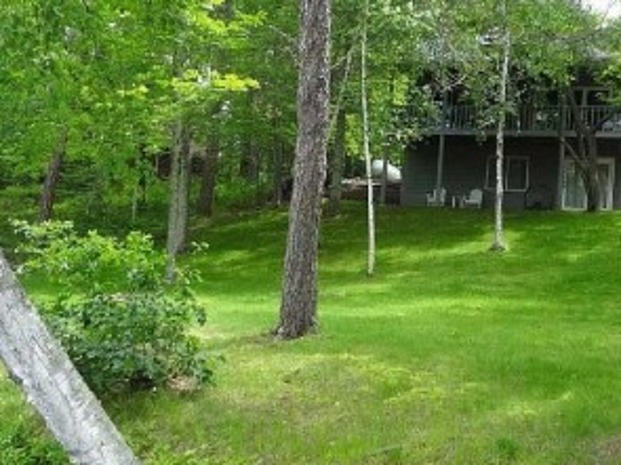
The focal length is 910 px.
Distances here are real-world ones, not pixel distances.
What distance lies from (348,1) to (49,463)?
17.6 metres

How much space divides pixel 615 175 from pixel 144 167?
1101 inches

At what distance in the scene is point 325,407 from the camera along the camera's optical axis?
10.2 m

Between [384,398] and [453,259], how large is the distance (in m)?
15.2

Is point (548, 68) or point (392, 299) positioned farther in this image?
point (548, 68)

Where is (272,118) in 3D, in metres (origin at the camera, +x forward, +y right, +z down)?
(27.53, -1.13, -3.43)

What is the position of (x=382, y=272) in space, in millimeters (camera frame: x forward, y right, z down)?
(23817, 1895, 1057)

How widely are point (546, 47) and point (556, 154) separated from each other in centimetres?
906

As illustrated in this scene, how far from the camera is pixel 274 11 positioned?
25.5 meters

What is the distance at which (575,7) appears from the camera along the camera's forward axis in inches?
1045

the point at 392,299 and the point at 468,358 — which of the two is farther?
the point at 392,299

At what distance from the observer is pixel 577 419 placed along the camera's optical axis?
30.2ft

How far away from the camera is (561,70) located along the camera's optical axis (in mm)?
27407

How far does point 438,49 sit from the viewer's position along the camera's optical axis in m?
25.3

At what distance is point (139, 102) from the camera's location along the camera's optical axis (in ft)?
55.4

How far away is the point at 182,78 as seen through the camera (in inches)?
797

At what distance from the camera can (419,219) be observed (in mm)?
31073

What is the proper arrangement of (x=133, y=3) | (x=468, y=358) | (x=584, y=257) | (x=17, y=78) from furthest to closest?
(x=584, y=257), (x=468, y=358), (x=133, y=3), (x=17, y=78)

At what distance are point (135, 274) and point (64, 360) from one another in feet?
13.1

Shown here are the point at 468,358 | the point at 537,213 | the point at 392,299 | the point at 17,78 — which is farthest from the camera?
the point at 537,213

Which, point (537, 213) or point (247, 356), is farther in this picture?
point (537, 213)

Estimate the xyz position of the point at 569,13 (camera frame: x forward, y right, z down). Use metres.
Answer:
(25.97, 7.47, -6.31)

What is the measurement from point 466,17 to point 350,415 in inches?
495
